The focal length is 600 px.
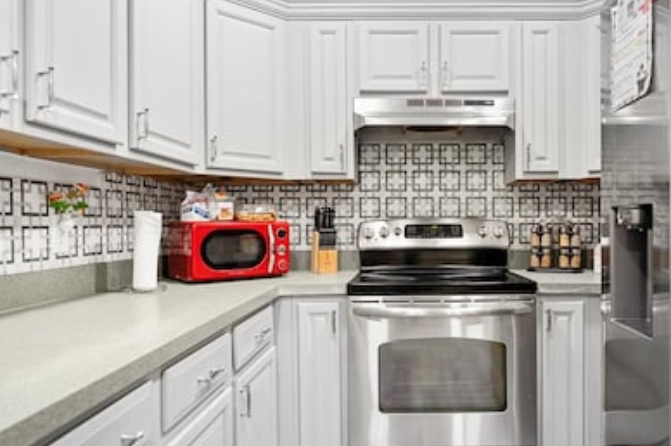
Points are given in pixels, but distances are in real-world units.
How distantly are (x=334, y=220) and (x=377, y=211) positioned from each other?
23cm

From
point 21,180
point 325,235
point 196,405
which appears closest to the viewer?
point 196,405

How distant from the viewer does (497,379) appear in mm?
2456

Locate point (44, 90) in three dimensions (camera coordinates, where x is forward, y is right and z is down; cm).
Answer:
(149, -67, -31)

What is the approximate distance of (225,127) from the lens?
272 cm

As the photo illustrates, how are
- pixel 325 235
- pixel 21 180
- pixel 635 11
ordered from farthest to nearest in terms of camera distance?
1. pixel 325 235
2. pixel 21 180
3. pixel 635 11

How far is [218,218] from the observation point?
2718mm

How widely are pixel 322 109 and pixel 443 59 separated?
2.07 feet

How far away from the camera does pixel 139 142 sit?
2026mm

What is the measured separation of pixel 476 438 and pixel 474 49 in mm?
1781

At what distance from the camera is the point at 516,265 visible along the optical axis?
309 cm

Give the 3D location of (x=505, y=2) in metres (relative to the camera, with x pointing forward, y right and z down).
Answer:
(3.05, 0.89, -1.15)

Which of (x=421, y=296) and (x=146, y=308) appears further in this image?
(x=421, y=296)

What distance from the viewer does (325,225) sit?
3.12m

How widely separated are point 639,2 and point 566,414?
182 cm

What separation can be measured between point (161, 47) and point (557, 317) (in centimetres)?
188

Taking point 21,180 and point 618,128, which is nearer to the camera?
point 618,128

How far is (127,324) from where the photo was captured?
1580 mm

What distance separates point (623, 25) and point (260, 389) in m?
1.69

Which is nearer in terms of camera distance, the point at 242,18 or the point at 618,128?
the point at 618,128

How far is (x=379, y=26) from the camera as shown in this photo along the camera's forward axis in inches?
113

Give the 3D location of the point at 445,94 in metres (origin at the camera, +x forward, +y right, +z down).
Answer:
(2.85, 0.53, -0.62)

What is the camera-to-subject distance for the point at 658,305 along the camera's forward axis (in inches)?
44.9
